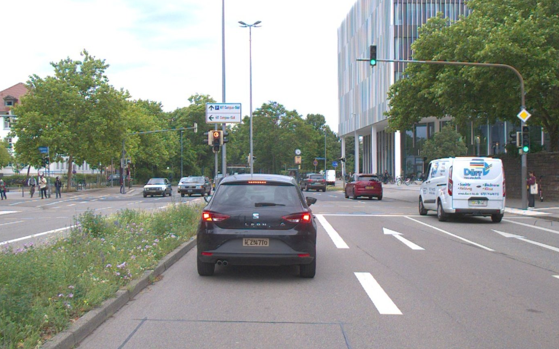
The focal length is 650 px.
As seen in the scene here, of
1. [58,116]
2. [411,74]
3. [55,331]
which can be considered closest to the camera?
[55,331]

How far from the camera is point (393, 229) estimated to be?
17546 mm

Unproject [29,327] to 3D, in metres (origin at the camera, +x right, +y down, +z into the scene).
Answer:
(-2.08, 1.21, 5.41)

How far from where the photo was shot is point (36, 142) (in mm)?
58557

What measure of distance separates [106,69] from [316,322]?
6042 centimetres

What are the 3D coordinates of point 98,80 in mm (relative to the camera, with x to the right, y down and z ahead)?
(-16798, -8350, 60429)

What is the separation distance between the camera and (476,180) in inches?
782

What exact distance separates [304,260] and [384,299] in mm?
1232

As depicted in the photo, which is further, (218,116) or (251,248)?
(218,116)

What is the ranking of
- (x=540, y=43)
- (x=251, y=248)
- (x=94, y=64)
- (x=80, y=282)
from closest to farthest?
1. (x=80, y=282)
2. (x=251, y=248)
3. (x=540, y=43)
4. (x=94, y=64)

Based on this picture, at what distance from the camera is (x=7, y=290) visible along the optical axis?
5779 mm

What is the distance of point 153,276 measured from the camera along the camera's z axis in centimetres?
873

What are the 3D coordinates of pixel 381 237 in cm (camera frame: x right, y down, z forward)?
(238, 141, 1535)

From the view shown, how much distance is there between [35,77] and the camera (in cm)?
5968

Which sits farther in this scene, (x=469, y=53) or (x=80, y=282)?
(x=469, y=53)

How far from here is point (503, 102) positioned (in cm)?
3151

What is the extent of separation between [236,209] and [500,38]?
23942 mm

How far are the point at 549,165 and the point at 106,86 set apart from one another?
40.5 m

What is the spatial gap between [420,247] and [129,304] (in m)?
7.68

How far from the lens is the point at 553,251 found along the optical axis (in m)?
13.3

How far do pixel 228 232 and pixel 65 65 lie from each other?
2220 inches

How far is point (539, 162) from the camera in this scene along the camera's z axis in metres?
33.7

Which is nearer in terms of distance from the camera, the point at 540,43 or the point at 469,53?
the point at 469,53
